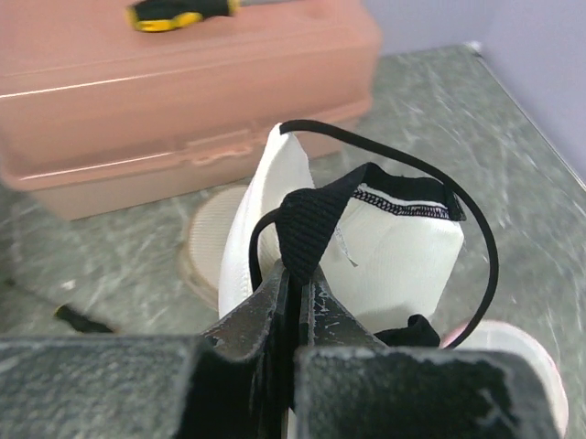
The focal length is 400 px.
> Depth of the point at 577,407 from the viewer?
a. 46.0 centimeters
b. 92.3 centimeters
a
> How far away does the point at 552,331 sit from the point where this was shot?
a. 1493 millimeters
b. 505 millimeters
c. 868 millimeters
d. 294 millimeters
b
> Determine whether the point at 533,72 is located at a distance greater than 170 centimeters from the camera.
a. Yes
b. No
b
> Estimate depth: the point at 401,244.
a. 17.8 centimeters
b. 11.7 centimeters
a
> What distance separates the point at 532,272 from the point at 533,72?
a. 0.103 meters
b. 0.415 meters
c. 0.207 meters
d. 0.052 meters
b
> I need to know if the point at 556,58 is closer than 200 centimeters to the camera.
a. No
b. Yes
b
